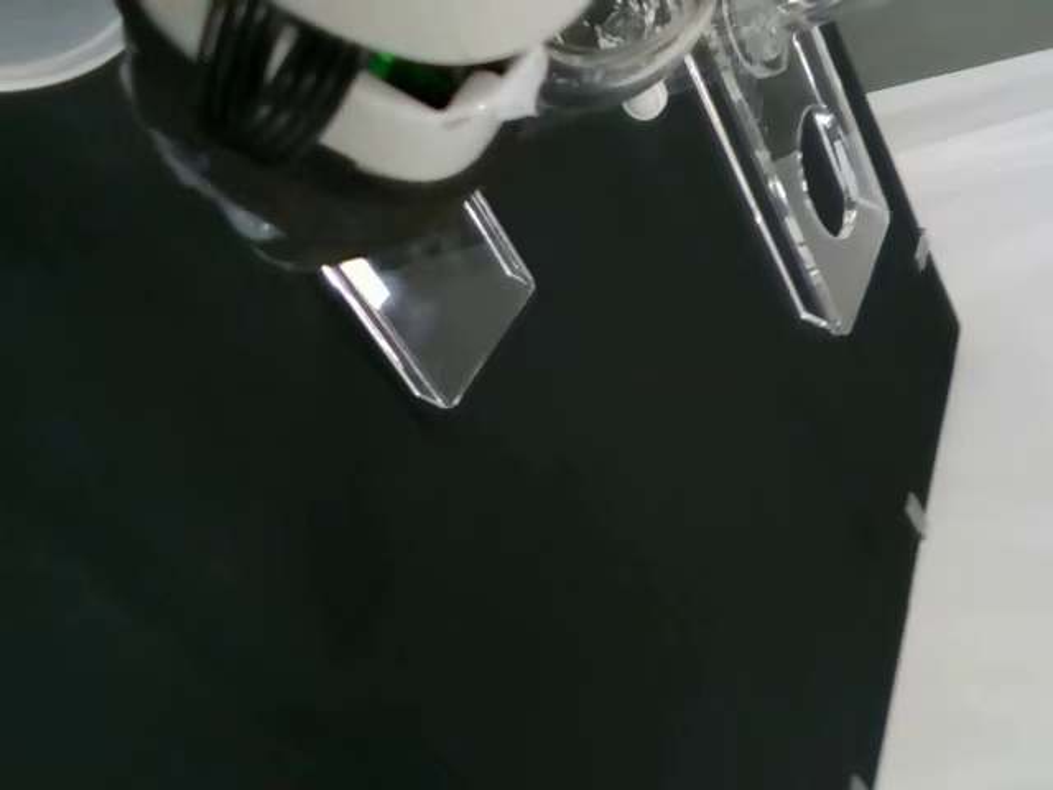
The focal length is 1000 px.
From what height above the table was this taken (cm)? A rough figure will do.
32 cm

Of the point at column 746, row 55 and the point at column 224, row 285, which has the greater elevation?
the point at column 746, row 55

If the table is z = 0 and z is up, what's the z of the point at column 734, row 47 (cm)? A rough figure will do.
18 cm

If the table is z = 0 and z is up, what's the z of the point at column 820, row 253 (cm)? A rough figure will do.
18 cm

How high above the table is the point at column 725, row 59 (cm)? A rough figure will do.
18 cm

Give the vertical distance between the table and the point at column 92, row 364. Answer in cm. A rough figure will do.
0 cm

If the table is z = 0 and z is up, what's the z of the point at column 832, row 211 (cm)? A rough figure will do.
18 cm

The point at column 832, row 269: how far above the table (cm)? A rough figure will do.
18 cm

